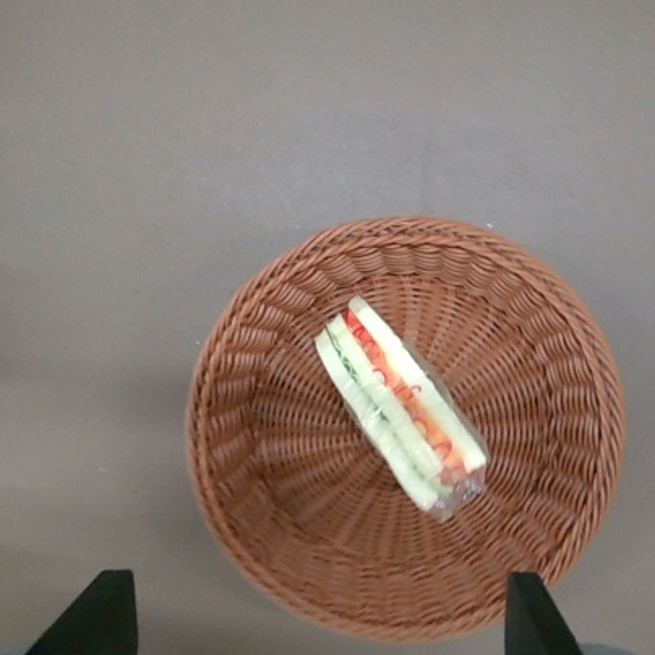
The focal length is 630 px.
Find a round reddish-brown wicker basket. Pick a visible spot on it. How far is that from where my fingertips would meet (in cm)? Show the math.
Where the fingertips would meet: at (325, 581), depth ≈ 16.3 cm
Round reddish-brown wicker basket: at (305, 505), depth ≈ 47.2 cm
Forward = object depth − fingertip depth = 47.2 − 16.3 = 30.9 cm
Right of the fingertips ≈ -3.8 cm
Down from the fingertips ≈ 4.2 cm
Total distance = √(forward² + right² + down²) = √(30.9² + (-3.8)² + 4.2²) = 31.4 cm
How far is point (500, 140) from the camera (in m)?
0.442
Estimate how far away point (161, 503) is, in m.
0.486
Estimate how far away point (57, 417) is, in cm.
47.6
